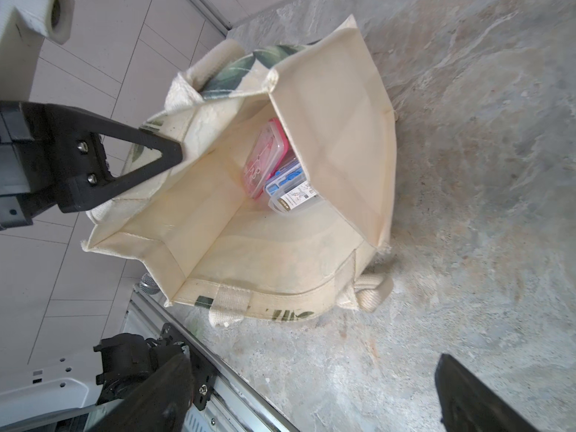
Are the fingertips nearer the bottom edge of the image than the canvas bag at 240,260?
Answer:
Yep
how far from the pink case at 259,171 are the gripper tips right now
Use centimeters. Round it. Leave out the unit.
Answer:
32
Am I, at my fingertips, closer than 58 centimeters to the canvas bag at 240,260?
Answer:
Yep
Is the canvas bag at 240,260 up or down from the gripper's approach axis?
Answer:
down
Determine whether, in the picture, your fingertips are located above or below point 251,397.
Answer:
Above
